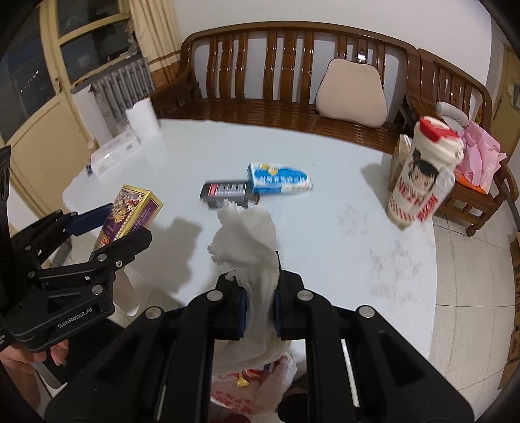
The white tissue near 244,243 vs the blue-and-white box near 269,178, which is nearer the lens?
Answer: the white tissue
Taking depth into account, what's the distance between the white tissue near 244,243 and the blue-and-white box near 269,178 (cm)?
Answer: 26.4 centimetres
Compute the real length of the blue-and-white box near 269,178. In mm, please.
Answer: 112 millimetres
